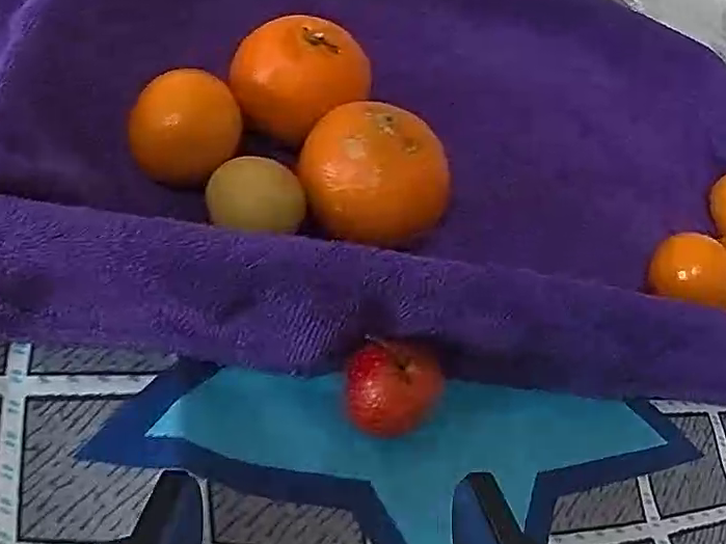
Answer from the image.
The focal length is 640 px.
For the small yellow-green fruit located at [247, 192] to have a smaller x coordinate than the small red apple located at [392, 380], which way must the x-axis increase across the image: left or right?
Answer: right
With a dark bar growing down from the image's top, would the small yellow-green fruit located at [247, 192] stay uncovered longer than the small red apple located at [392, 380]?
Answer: no
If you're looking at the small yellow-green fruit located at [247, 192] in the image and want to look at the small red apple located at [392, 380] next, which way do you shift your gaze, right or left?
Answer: right
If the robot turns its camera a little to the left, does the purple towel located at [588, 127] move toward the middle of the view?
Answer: no
